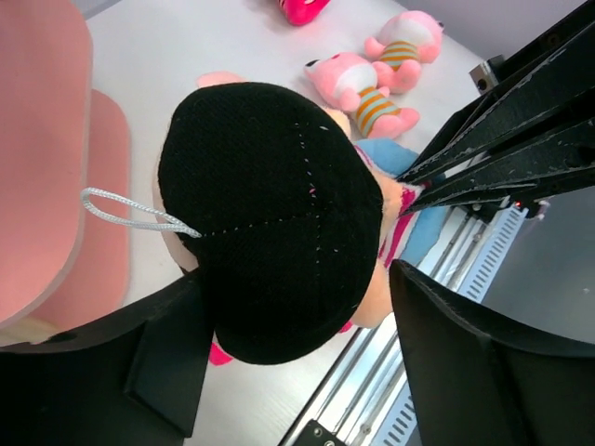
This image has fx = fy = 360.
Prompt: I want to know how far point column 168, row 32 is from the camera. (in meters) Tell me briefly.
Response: Roughly 0.667 meters from the viewpoint.

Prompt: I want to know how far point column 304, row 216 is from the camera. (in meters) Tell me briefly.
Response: Roughly 0.121 meters from the viewpoint.

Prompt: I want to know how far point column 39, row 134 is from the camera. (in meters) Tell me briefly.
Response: Roughly 0.347 meters from the viewpoint.

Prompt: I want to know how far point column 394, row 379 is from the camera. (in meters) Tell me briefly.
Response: Roughly 0.499 meters from the viewpoint.

